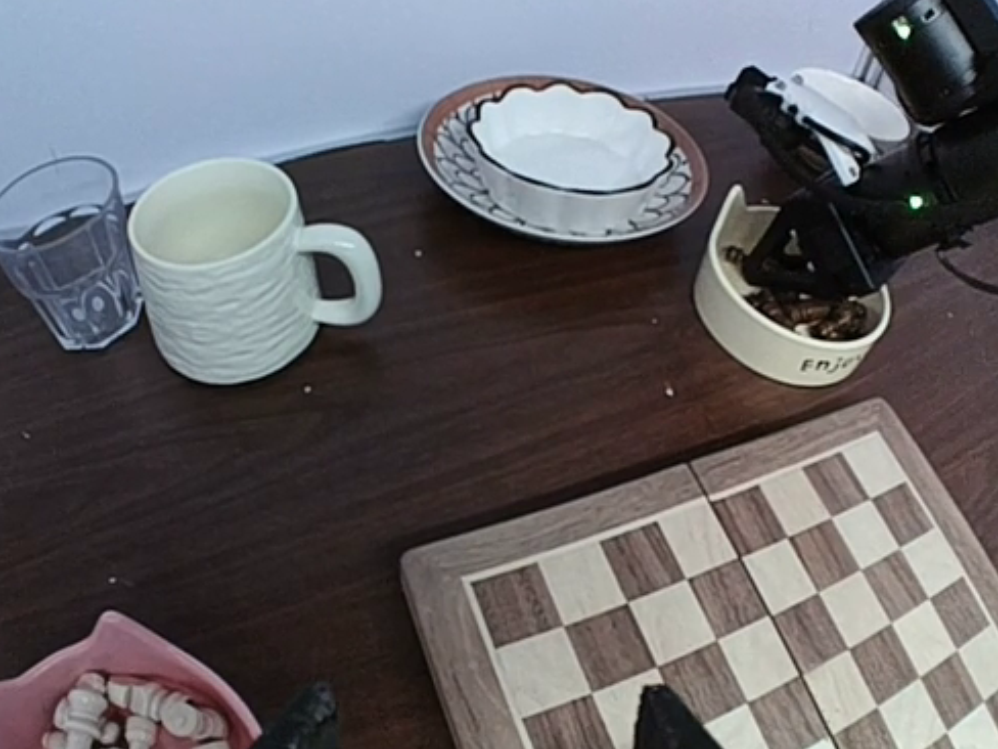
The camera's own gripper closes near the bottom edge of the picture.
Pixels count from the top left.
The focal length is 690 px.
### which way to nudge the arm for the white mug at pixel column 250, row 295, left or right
left

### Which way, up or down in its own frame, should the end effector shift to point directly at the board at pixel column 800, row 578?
down

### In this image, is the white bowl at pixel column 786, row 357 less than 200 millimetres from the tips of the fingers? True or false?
false

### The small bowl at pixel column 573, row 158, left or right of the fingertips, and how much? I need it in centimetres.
right 6.2 centimetres

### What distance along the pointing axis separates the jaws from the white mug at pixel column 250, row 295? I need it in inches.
about 9.5 inches

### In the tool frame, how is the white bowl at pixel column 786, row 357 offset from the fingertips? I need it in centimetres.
right 17.4 centimetres, then down 6.5 centimetres, then forward 28.1 centimetres

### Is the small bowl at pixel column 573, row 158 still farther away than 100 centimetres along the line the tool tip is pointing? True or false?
false

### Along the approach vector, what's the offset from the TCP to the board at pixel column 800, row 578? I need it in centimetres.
about 15.6 centimetres

